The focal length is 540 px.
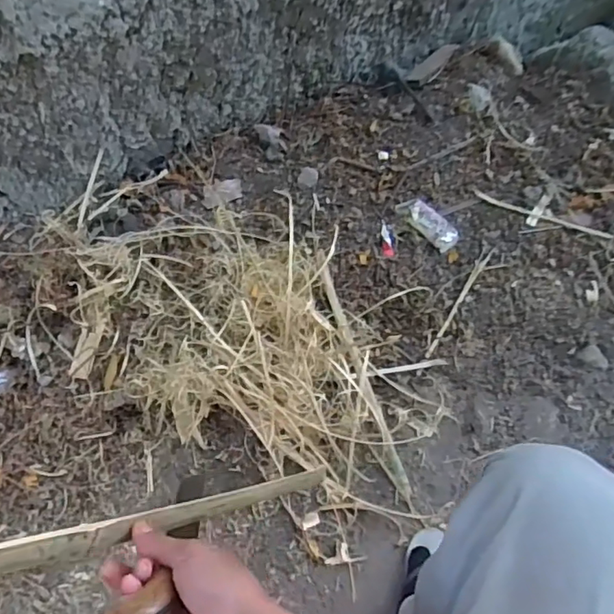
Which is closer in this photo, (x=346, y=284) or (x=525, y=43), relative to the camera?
(x=346, y=284)

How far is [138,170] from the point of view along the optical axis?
1.029 meters

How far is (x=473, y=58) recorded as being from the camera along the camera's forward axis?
4.321 ft

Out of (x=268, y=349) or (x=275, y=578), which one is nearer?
(x=275, y=578)

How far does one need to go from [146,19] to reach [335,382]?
25.47 inches

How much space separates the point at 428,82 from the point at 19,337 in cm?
99.5

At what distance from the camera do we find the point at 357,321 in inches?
36.88

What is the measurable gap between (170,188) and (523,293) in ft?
2.275

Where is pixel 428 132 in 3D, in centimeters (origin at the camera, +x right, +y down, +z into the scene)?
(26.2, -37.6, 119.9)

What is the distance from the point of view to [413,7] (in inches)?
48.82

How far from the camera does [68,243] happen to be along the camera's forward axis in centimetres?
91.0

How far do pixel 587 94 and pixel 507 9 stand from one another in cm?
34.4

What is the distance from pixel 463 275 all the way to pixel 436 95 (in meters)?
0.445

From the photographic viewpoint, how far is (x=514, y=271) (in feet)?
3.482

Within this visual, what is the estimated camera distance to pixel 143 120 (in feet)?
3.217

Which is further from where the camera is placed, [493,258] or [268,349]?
[493,258]

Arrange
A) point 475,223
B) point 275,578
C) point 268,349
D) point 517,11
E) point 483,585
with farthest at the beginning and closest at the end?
point 517,11 → point 475,223 → point 268,349 → point 275,578 → point 483,585

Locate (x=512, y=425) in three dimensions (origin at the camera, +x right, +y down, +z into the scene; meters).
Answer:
(0.341, 0.198, 0.921)

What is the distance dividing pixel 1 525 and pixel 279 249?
603mm

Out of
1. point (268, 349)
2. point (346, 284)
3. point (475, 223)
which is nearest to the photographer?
point (268, 349)

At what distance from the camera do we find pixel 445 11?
4.364ft

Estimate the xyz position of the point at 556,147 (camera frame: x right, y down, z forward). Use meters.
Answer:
(0.555, -0.355, 1.252)

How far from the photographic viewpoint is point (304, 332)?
0.883m
